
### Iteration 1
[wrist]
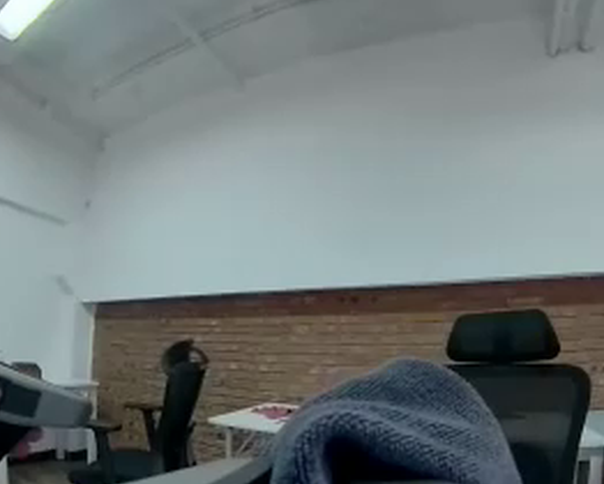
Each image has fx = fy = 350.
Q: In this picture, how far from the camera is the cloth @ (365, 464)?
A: Estimated at 0.09 m.
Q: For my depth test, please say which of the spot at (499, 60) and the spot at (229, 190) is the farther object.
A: The spot at (229, 190) is the farther one.

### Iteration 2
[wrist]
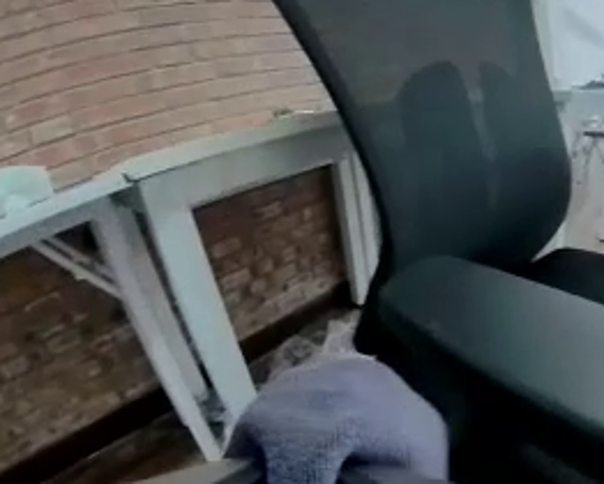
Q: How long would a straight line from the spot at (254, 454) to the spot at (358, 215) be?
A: Roughly 1.24 m.
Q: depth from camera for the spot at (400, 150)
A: 0.37 m or so.
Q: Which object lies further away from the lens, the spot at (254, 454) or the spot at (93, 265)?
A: That would be the spot at (93, 265).

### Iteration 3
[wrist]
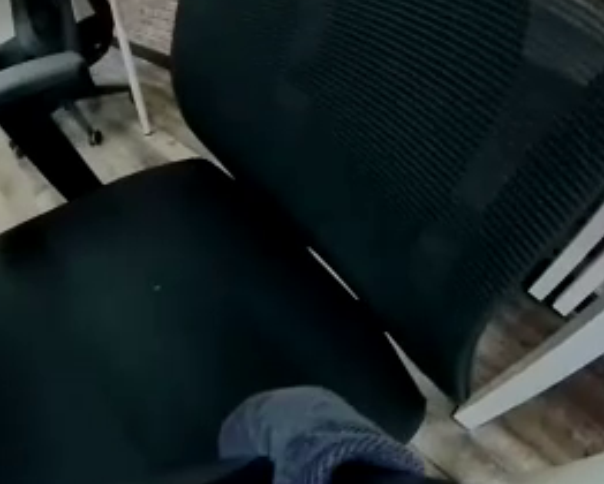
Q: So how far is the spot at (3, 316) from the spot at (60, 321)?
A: Close to 0.08 m.
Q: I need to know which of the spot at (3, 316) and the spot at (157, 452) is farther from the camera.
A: The spot at (3, 316), it's more distant.
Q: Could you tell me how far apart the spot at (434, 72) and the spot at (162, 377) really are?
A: Approximately 0.31 m.

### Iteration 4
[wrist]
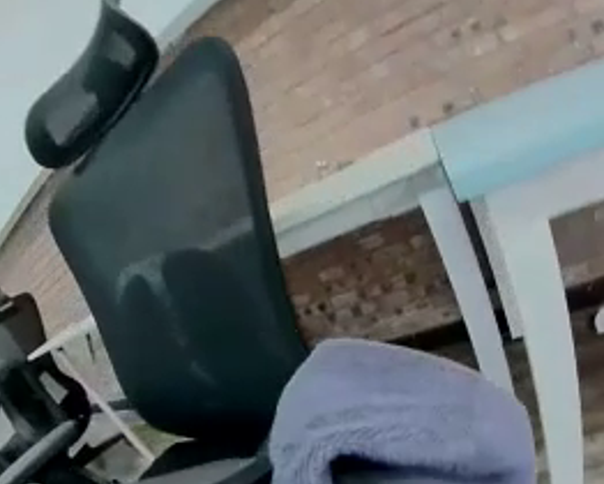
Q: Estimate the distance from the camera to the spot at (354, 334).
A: Depth: 1.32 m.
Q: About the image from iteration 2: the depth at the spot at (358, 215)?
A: The depth is 1.30 m.
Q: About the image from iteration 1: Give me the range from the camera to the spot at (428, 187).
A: The spot at (428, 187) sits about 1.80 m away.
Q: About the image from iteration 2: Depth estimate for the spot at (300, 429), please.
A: Its depth is about 0.09 m.
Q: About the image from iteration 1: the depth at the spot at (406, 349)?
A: That's 1.73 m.
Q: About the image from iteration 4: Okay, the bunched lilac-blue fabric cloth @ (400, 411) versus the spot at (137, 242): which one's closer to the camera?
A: The nearer one is the bunched lilac-blue fabric cloth @ (400, 411).
